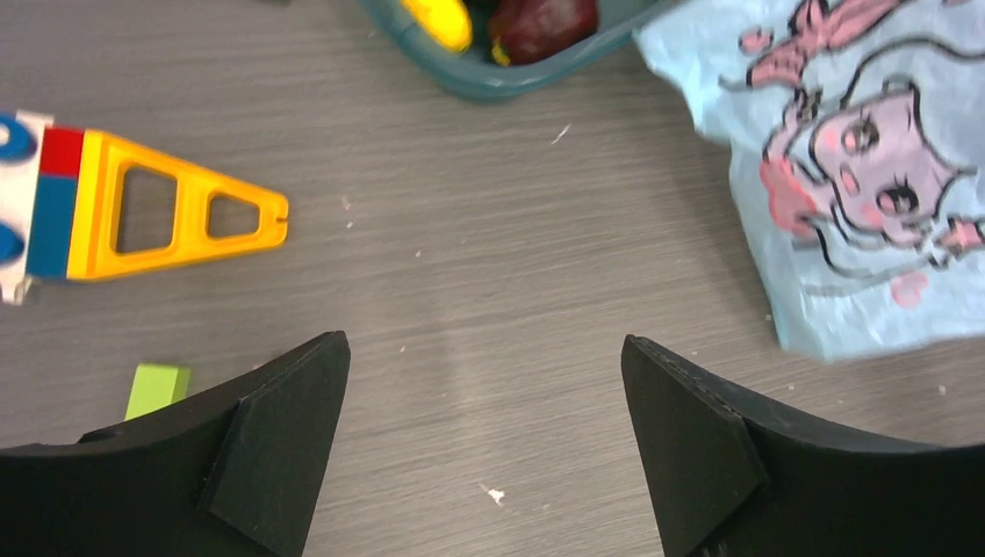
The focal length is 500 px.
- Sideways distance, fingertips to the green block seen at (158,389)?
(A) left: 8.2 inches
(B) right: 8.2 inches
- (A) left: 8.2 inches
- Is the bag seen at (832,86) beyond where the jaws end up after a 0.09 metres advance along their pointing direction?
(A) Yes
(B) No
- (A) Yes
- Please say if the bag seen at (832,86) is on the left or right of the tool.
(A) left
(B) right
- (B) right
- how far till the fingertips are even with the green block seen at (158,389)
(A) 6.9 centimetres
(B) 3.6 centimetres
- (A) 6.9 centimetres
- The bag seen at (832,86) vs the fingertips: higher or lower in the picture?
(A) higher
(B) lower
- (A) higher
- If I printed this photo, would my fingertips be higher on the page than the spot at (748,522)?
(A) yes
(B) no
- (A) yes
